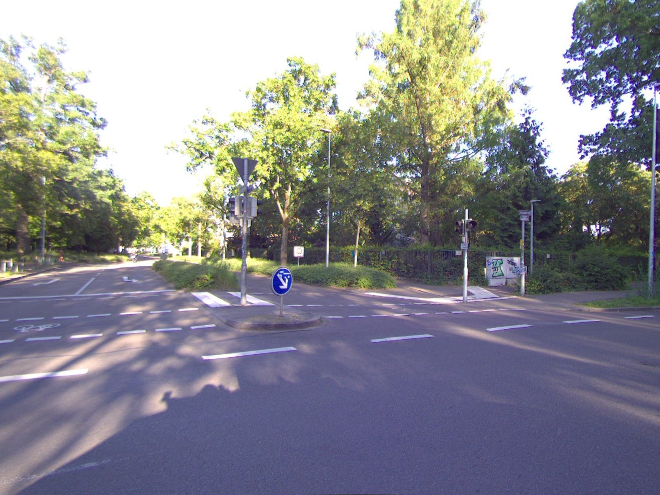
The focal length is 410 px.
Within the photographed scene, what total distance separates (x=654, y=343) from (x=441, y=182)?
1915cm

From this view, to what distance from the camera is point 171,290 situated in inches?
612

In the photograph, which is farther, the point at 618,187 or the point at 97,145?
the point at 97,145

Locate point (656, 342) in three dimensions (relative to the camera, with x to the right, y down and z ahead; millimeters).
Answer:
(6179, 1738, 7243)

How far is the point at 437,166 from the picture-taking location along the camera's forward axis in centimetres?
2580

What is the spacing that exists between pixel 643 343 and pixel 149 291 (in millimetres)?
14716

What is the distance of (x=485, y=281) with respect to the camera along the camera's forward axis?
20.9 metres

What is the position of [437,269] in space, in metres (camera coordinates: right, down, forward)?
(5.78, 1.14, 21.36)

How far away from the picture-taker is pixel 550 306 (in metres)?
13.7

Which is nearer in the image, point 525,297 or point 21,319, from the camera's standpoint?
point 21,319

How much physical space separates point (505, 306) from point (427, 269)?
9.21 meters

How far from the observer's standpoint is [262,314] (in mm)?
9268

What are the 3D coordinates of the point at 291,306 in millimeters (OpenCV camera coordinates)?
(-1097, 1637, 11853)

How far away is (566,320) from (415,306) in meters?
4.35

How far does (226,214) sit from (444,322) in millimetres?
6958

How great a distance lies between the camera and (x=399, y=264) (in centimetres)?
2447

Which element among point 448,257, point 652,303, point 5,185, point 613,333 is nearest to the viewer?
point 613,333

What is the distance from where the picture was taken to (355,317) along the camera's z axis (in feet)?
32.7

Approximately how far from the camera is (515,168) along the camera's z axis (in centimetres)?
2264

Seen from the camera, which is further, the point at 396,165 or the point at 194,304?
the point at 396,165

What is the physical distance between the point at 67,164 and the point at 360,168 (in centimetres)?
3402

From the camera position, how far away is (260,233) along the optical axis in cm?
5110

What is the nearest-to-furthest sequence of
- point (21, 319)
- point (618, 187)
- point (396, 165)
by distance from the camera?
point (21, 319) < point (396, 165) < point (618, 187)
